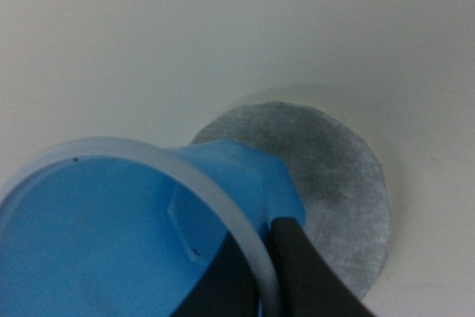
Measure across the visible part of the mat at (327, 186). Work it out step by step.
True size ≈ 7.7 cm
Opposite edges: (240, 106), (388, 243)
Size in pixels = √((388 − 240)² + (243 − 106)²) = 202 px
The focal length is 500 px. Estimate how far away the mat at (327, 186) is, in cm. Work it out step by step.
Depth = focal length × true size ÷ size in pixels = 500 × 7.7 ÷ 202 = 19.1 cm
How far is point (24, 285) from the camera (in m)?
0.14
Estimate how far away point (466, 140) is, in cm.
18.5
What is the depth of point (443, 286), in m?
0.18
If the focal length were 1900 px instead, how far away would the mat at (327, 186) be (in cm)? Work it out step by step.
Depth = focal length × true size ÷ size in pixels = 1900 × 7.7 ÷ 202 = 72.4 cm
